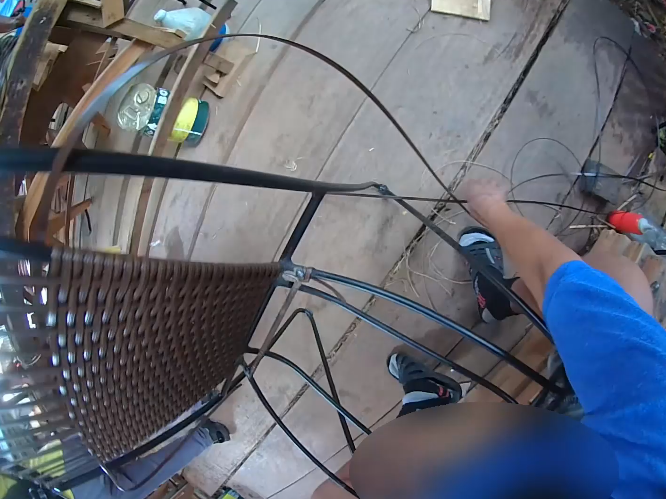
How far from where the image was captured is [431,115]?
649 millimetres

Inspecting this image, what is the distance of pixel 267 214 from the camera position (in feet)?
2.741

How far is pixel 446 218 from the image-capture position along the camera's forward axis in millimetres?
681

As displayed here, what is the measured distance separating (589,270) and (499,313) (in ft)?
1.305

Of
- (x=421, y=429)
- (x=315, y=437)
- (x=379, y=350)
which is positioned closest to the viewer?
(x=421, y=429)

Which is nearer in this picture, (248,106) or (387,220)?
(387,220)

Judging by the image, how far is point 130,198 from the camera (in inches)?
45.20

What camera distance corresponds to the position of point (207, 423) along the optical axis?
1.133 metres

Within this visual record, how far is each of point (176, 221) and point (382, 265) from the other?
30.44 inches

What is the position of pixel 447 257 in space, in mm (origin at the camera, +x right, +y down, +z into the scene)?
(290, 19, 699)

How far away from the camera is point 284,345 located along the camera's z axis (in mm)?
885

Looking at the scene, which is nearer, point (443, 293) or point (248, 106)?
point (443, 293)

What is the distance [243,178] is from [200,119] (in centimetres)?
80.9

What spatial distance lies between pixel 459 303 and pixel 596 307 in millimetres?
557

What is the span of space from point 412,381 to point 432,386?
0.209ft

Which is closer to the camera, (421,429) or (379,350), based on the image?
(421,429)

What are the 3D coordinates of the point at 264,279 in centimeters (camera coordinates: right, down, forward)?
(-7.4, 3.1, 30.5)

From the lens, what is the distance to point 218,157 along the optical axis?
0.885m

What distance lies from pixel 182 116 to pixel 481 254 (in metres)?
0.948

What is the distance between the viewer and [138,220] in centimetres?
79.8

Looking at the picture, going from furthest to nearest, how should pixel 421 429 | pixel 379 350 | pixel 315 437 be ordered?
pixel 315 437
pixel 379 350
pixel 421 429

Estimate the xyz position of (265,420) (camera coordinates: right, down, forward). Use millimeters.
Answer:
(-291, 706, 1035)

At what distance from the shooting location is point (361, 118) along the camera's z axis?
71.0cm
